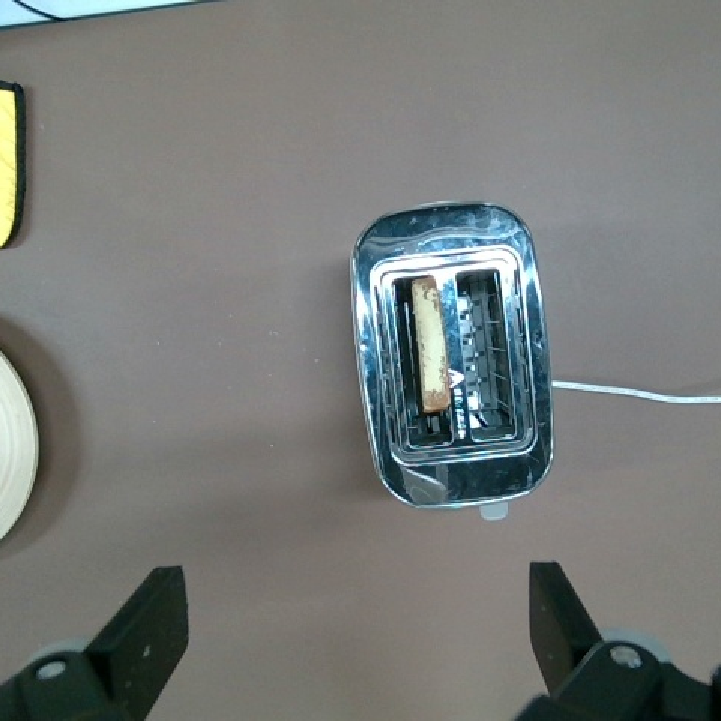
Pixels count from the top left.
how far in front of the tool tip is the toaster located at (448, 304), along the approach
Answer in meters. 0.329 m.
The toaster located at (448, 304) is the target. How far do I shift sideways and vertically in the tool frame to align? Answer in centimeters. It's 5.6 cm right and 7.1 cm up in the gripper's frame.
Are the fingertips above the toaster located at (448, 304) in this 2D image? No.
